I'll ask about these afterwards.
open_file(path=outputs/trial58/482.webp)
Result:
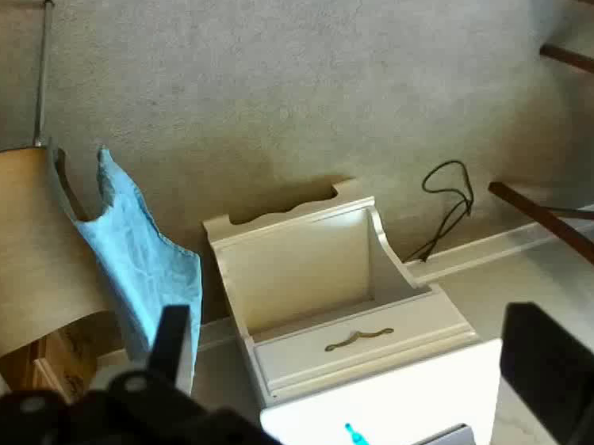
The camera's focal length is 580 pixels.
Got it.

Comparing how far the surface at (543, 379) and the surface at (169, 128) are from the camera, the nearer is the surface at (543, 379).
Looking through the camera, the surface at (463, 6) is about 4.8 ft away.
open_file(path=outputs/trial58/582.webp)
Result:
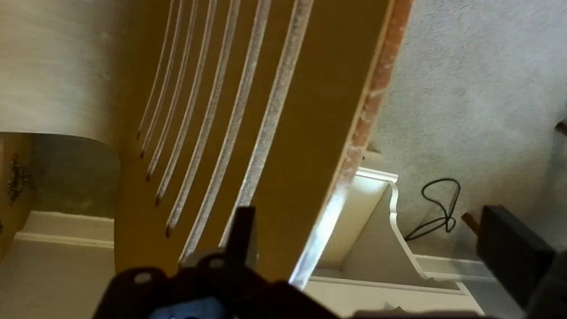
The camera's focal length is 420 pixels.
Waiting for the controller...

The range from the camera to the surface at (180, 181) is 1.1 ft.
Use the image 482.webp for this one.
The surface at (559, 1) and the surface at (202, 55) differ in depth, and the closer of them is the surface at (202, 55).
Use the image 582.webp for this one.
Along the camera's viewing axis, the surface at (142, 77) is 1.6 ft out.
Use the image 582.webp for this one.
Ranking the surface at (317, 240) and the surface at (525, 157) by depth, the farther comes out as the surface at (525, 157).
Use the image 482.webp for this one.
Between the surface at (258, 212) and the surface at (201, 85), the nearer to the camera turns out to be the surface at (201, 85).
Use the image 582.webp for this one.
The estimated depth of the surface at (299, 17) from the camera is 0.6 ft.
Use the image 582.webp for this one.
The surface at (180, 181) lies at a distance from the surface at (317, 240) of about 0.6 ft.
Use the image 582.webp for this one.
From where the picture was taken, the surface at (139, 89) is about 1.6 ft away.
